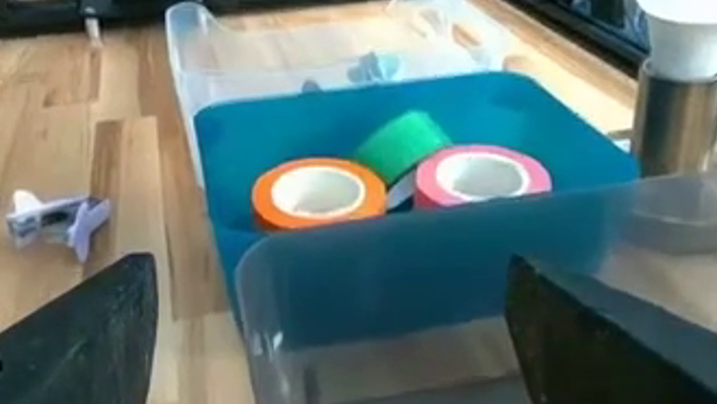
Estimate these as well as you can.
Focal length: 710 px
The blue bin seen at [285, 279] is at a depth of 25.5 centimetres.
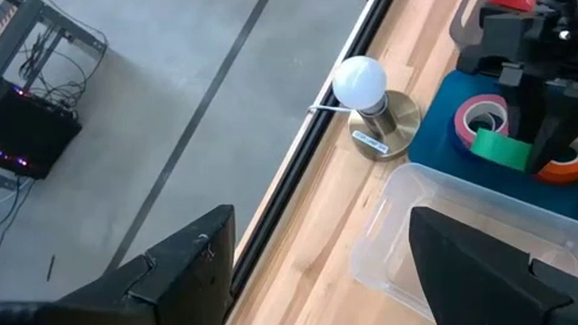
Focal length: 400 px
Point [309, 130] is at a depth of 59.4 centimetres.
